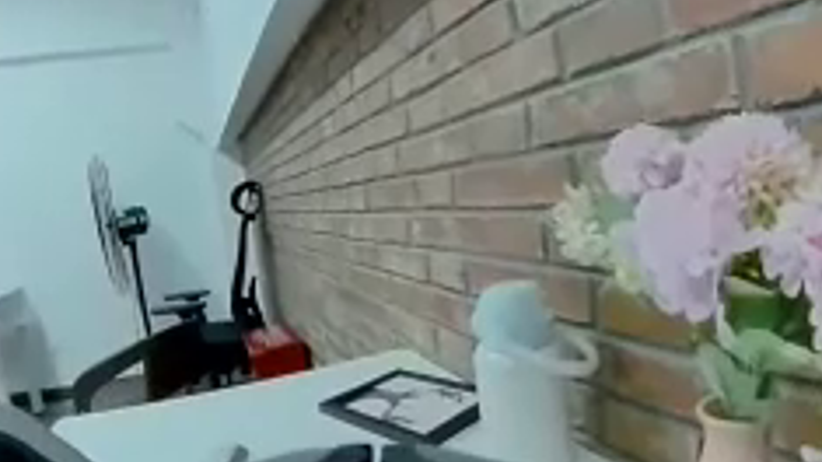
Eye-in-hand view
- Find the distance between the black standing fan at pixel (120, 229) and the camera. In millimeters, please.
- about 2801 mm
